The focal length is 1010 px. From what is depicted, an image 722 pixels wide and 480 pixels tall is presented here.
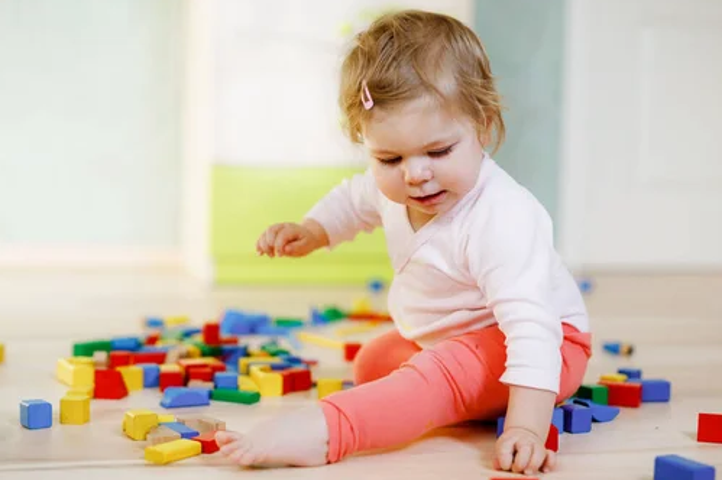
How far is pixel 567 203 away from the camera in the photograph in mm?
3149

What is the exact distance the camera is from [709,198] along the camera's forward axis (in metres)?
3.21

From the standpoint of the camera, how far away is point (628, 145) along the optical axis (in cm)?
316

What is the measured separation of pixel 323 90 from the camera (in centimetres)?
260

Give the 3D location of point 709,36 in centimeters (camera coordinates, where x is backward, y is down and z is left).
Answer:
(-315, -63, -109)

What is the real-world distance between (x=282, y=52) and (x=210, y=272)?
0.59 meters

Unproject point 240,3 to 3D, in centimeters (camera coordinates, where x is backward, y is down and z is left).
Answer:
(-254, -59, 30)

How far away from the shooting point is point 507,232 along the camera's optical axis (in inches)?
45.2

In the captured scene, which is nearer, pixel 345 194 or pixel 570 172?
pixel 345 194

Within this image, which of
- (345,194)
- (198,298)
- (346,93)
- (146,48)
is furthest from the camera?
(146,48)

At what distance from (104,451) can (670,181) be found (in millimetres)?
2493

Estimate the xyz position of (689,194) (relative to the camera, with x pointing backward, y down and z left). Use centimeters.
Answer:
(-319, -14, -104)

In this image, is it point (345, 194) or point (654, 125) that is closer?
point (345, 194)

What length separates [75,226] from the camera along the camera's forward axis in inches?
121

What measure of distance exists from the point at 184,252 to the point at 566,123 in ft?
4.09

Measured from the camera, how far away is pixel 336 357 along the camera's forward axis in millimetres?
1699

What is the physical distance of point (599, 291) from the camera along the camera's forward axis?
106 inches

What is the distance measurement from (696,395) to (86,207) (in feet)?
6.97

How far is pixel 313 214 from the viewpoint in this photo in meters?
1.42

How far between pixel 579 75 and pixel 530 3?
295 millimetres

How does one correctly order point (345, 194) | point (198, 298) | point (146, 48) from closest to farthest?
point (345, 194), point (198, 298), point (146, 48)

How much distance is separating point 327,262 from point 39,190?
0.96 m

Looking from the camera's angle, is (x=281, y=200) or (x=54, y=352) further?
(x=281, y=200)
